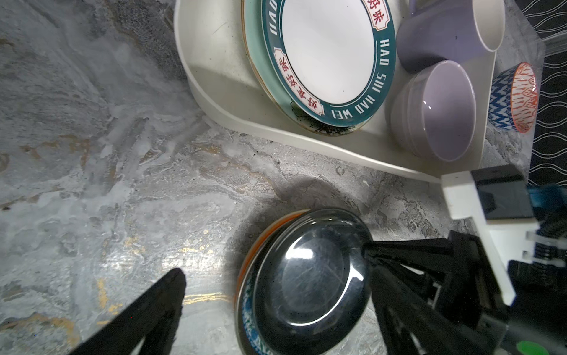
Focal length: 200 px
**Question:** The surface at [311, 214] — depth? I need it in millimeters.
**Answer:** 196 millimetres

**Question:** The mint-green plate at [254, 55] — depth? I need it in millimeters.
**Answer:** 182 millimetres

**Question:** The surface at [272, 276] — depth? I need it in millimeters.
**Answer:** 188 millimetres

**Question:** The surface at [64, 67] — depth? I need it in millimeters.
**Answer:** 147 millimetres

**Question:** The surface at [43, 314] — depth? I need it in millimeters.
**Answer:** 148 millimetres

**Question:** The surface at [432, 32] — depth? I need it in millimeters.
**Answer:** 246 millimetres

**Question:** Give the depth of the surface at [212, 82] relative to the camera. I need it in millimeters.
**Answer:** 188 millimetres

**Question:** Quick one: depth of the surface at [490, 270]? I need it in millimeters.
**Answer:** 162 millimetres

